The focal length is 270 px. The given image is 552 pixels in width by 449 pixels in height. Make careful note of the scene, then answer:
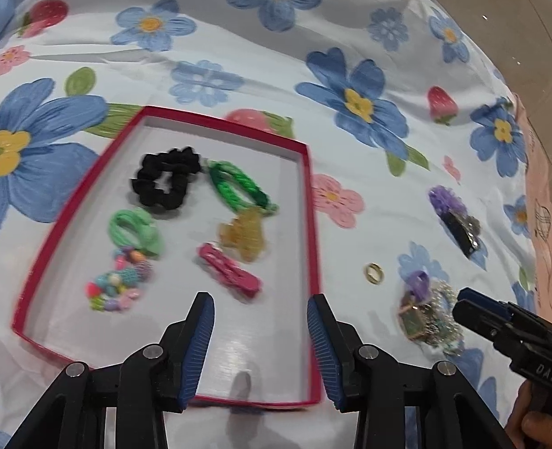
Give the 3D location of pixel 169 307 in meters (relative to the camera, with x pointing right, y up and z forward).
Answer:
(-0.078, -0.061, 0.183)

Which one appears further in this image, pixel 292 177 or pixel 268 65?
pixel 268 65

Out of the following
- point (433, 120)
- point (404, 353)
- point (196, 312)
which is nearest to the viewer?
point (196, 312)

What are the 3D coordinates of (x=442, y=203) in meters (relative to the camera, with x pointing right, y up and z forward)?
(0.302, 0.039, 0.425)

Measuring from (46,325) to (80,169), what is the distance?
154 mm

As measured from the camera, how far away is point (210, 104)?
1.172 ft

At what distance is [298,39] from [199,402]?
1.827 ft

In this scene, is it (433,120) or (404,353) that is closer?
(404,353)

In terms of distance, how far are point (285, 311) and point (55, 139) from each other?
0.298m

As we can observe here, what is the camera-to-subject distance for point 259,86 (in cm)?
39.6

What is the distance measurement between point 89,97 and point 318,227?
335 millimetres

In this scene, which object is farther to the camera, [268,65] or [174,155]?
[268,65]

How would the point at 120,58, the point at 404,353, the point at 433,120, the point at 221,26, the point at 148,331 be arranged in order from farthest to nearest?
the point at 433,120, the point at 221,26, the point at 120,58, the point at 404,353, the point at 148,331

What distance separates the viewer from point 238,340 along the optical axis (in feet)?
0.609

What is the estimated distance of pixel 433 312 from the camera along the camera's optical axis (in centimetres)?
26.8

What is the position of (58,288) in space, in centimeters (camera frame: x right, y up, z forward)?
(-16.2, -4.7, 15.2)

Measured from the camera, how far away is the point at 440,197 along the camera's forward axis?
1.411ft

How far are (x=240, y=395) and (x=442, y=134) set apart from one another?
742 millimetres

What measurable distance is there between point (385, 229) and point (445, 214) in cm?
19.0

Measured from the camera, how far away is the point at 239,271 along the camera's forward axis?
207mm

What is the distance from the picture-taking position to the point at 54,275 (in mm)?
154

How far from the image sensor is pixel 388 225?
33.5 centimetres

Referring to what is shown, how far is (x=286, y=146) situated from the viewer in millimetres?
333
